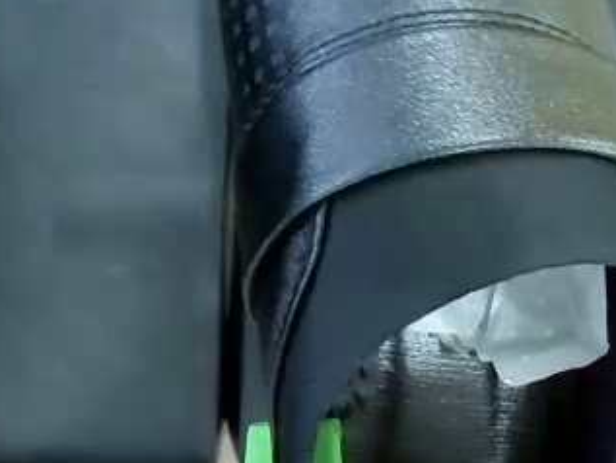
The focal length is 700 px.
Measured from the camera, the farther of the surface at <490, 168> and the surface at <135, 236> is the surface at <135, 236>.
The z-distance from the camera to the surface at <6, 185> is 23.2 centimetres.
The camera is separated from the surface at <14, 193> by 23.3 centimetres.
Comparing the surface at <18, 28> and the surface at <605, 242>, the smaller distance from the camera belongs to the surface at <605, 242>.
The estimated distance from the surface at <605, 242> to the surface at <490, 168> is 1.9 centimetres.
